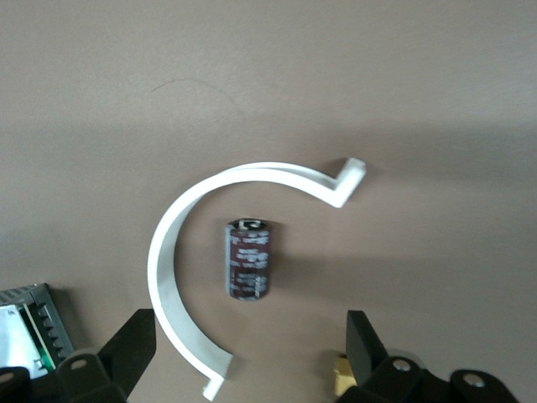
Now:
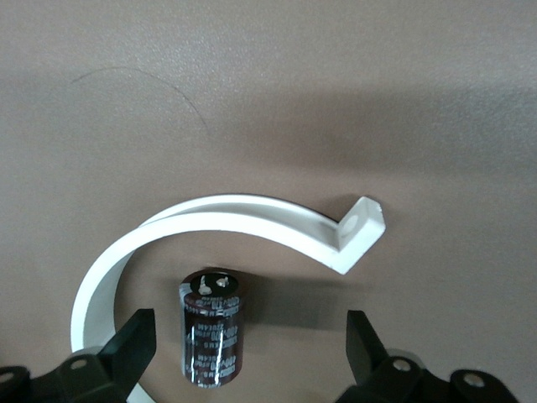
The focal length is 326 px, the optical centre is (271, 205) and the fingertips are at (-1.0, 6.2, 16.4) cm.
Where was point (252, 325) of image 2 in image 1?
[277, 261]
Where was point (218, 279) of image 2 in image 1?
[252, 223]
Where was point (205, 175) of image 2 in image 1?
[242, 150]
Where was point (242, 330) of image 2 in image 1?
[270, 260]
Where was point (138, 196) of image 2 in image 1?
[195, 168]
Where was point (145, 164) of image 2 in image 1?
[200, 145]
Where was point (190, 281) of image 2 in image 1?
[233, 224]
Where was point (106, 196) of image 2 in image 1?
[172, 169]
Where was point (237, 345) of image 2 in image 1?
[267, 269]
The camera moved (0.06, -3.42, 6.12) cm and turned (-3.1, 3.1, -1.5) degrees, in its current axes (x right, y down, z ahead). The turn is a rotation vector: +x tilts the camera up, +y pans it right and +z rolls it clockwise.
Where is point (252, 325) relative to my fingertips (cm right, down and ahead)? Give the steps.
Match in image 1: (277, 261)
Lens distortion: small
Without the rotation = (277, 261) rotated by (3.1, -3.1, 1.5) degrees = (258, 243)
Shift in y = 243 - 325 = -82 px
Pixels from centre = 243 - 205 = 38 px
Depth = (focal length · move down - pixels from centre · move ahead) / shift = (326 · (-3.42) - 38 · 6.12) / (-82) = (-1114.92 - 232.56) / (-82) = -1347.48 / (-82) = 16.4 cm
Right of the camera = (x - centre x) · depth / focal length = (252 - 271) · 16.4 / 326 = -1.0 cm
Down from the camera = (y - centre y) · depth / focal length = (325 - 205) · 16.4 / 326 = 6.0 cm
From the fingertips = (right, down, depth) - fingertips = (-1.0, 6.0, 16.4) - (-1.0, 6.2, 16.4) = (0.0, -0.2, 0.0) cm
Between the fingers? yes
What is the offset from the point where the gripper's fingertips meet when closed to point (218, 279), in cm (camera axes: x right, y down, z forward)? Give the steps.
Match in image 1: (252, 223)
Lens distortion: small
Without the rotation = (252, 223) rotated by (3.1, -3.1, 1.5) degrees = (234, 205)
Shift in y = 205 - 279 = -74 px
Pixels from centre = 205 - 205 = 0 px
Depth = (focal length · move down - pixels from centre · move ahead) / shift = (326 · (-3.42) - 0 · 6.12) / (-74) = (-1114.92 - 0) / (-74) = -1114.92 / (-74) = 15.1 cm
Right of the camera = (x - centre x) · depth / focal length = (218 - 271) · 15.1 / 326 = -2.5 cm
Down from the camera = (y - centre y) · depth / focal length = (279 - 205) · 15.1 / 326 = 3.4 cm
From the fingertips = (right, down, depth) - fingertips = (-2.5, 3.4, 15.1) - (-1.0, 6.2, 16.4) = (-1.5, -2.8, -1.3) cm
Between the fingers? no
